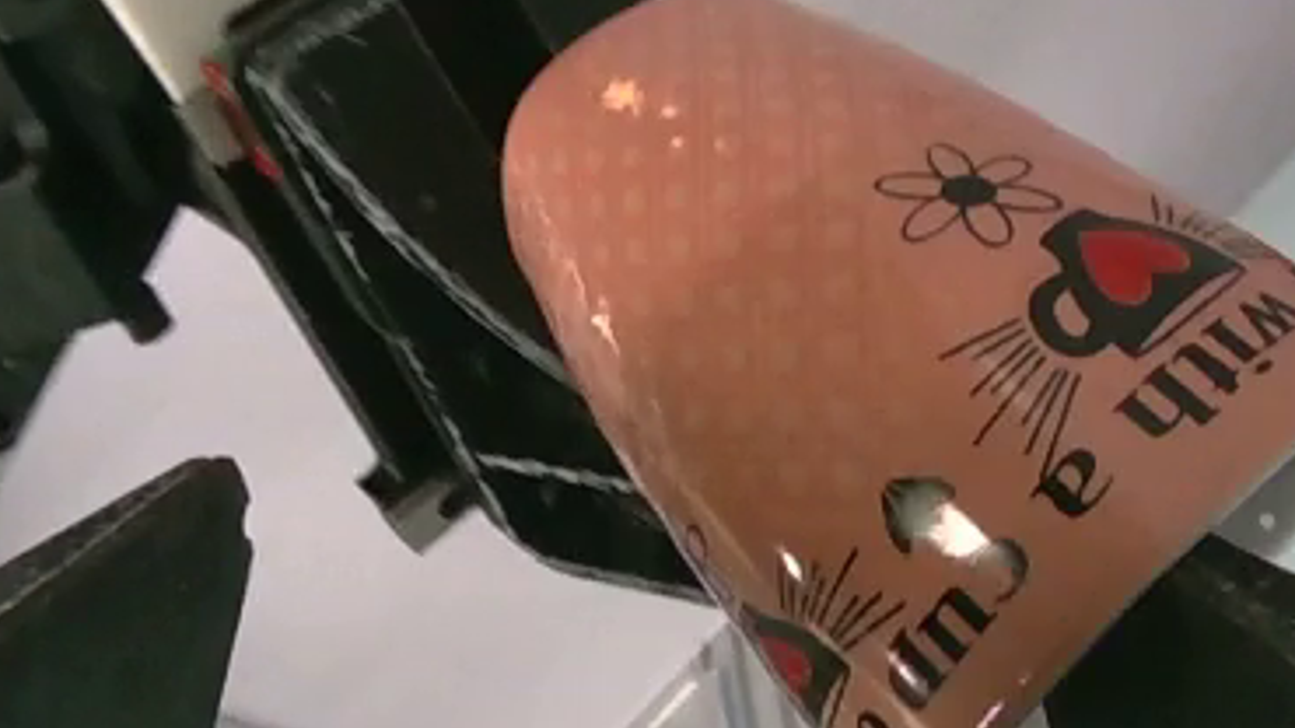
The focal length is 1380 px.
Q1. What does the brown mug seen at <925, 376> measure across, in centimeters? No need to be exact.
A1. 5 centimeters, roughly.

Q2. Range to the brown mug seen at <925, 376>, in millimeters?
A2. That's 109 millimeters.

